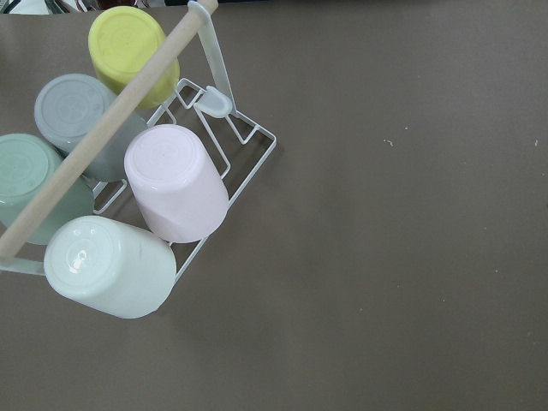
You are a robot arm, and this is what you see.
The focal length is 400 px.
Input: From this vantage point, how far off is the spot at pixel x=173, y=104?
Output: 46 cm
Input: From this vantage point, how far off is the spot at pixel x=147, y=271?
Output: 29 cm
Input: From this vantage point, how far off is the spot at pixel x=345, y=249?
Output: 42 cm
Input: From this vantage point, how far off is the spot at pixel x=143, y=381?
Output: 40 cm
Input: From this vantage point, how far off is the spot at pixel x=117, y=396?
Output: 39 cm
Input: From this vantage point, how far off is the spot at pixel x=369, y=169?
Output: 44 cm
